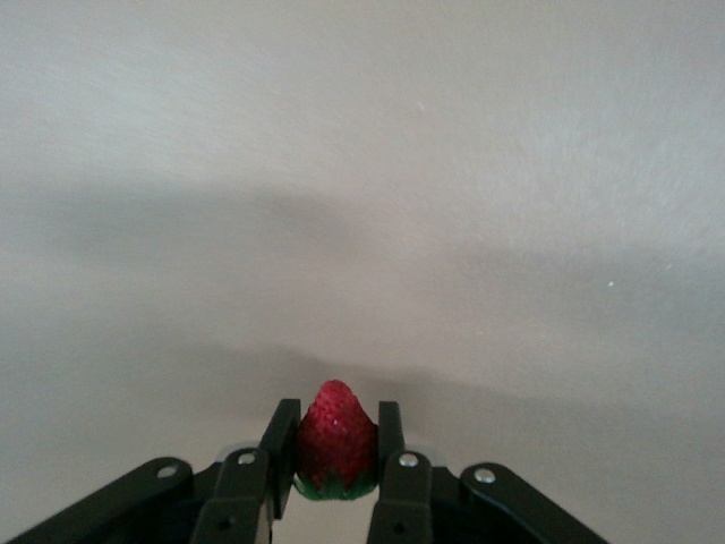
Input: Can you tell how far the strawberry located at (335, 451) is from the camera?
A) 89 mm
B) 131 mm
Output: B
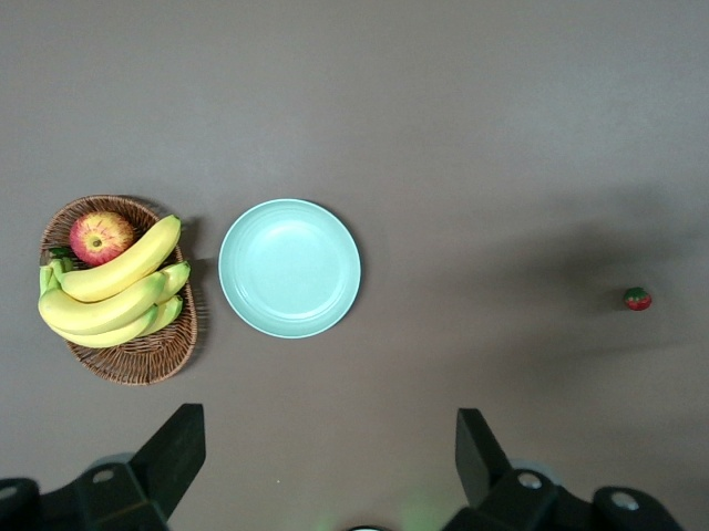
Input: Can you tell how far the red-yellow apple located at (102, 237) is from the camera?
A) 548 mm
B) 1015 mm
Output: A
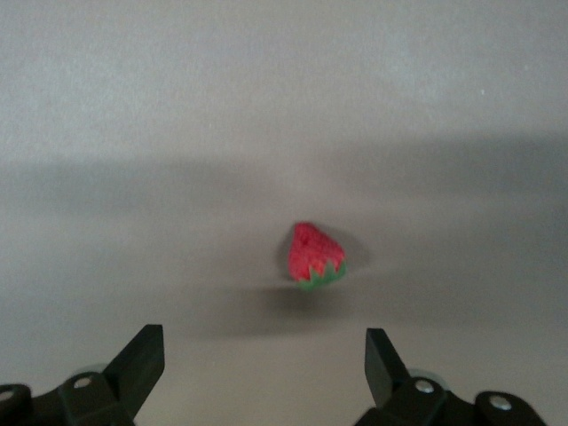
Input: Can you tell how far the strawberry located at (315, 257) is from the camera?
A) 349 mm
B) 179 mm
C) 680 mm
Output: B
